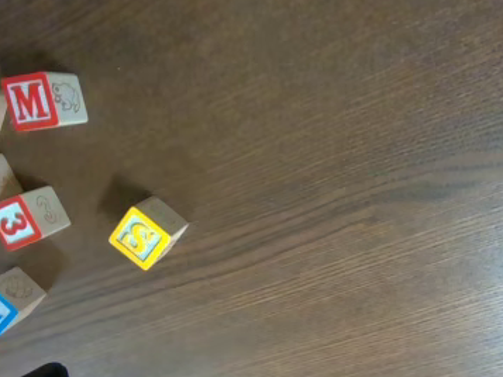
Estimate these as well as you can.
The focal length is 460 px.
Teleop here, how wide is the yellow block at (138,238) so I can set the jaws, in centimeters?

About 3.1 cm

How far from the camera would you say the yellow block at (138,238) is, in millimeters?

About 280 mm

